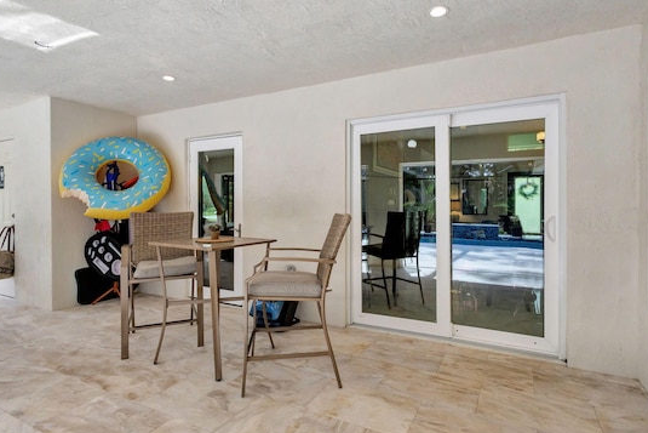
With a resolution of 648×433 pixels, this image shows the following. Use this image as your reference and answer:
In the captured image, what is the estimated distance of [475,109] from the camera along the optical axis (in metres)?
2.99

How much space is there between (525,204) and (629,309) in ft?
3.22

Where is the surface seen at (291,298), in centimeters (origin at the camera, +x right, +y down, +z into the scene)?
(-21, 54, 240)

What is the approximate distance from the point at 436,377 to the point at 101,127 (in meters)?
4.71

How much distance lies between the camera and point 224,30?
256 centimetres

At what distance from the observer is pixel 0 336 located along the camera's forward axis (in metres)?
3.41

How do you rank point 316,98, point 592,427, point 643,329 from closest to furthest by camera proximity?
point 592,427 < point 643,329 < point 316,98

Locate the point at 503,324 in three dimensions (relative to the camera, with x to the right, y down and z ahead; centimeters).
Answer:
(150, 90, 301)

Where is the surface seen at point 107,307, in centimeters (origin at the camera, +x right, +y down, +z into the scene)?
(-256, 107, 439)

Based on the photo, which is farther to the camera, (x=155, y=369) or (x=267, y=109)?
(x=267, y=109)

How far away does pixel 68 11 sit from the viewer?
2306 millimetres

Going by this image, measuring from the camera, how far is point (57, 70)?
132 inches

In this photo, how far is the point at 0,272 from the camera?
14.9 ft

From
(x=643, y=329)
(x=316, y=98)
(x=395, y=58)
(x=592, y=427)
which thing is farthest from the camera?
(x=316, y=98)

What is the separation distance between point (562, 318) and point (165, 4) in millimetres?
3490

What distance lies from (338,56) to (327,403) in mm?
2547

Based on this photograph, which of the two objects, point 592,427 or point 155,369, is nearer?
point 592,427

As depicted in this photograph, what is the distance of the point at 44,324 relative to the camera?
3.75 meters

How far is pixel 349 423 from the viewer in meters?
1.99

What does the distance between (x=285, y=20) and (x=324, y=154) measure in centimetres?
141

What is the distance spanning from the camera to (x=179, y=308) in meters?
4.30

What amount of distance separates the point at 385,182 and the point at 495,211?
1.00 meters

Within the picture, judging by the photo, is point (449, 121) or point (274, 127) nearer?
point (449, 121)
